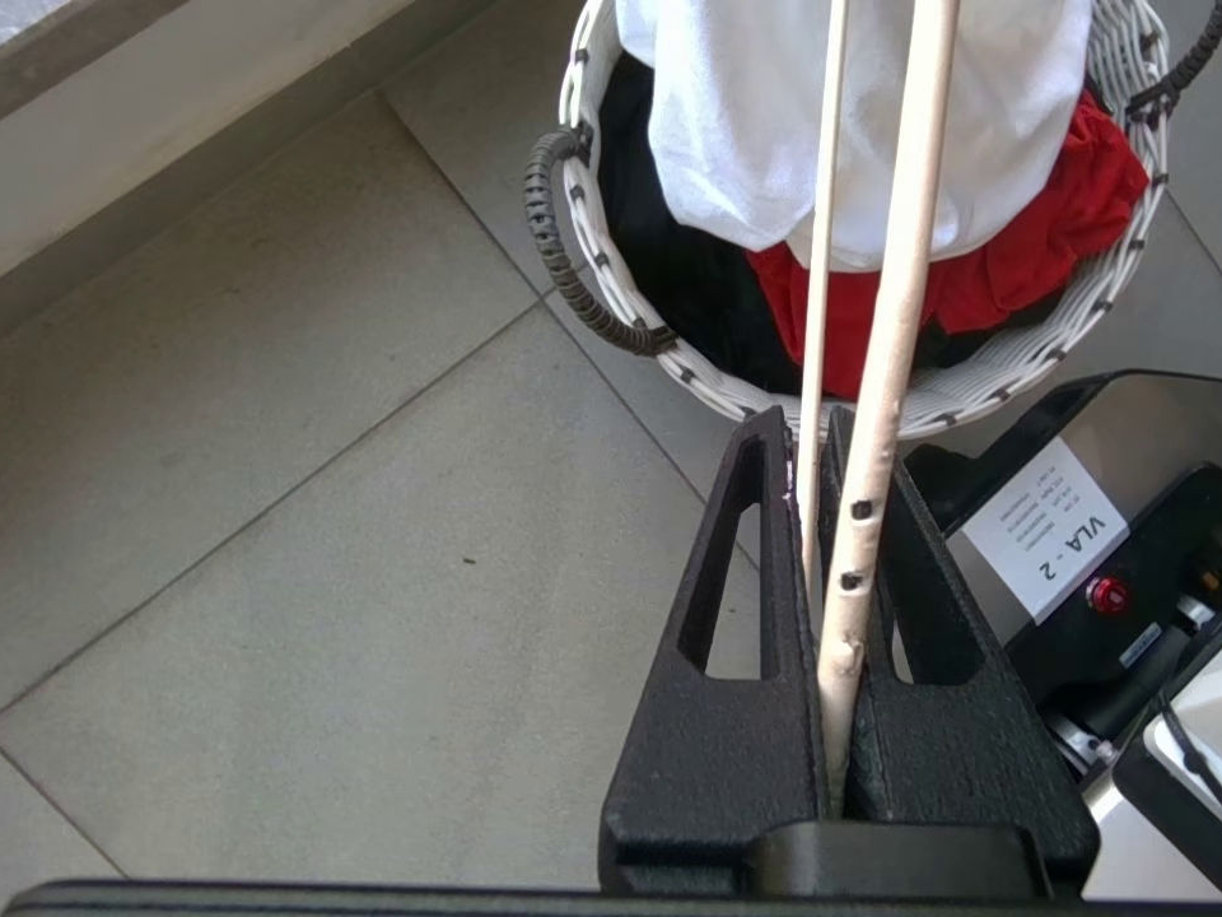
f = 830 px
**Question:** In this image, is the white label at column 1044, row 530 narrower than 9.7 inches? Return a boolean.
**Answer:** True

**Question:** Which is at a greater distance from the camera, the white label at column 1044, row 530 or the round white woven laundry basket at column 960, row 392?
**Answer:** white label

